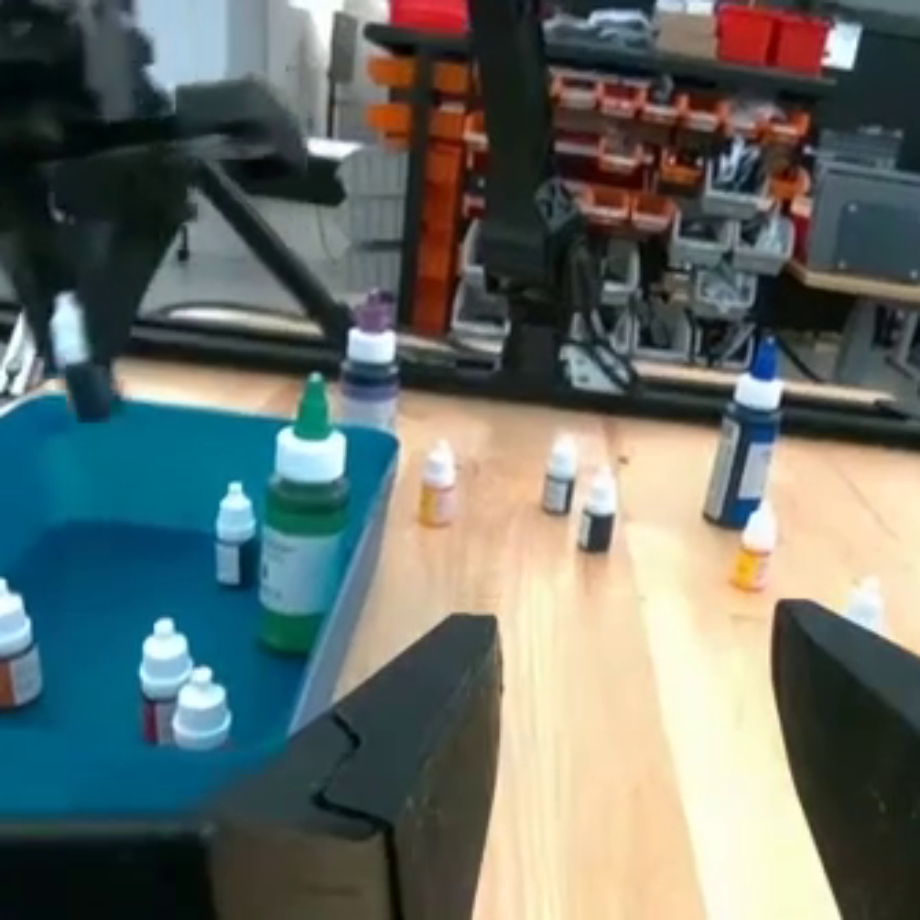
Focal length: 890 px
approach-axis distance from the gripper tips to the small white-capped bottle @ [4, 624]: 177mm
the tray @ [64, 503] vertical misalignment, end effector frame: 112mm down
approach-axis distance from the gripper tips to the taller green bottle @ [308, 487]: 229mm
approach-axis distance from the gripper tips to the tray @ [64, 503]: 320mm
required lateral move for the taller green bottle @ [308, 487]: left
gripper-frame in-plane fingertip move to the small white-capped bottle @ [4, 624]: 205mm left, 100mm down
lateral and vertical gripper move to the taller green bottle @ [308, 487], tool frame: 107mm left, 68mm down
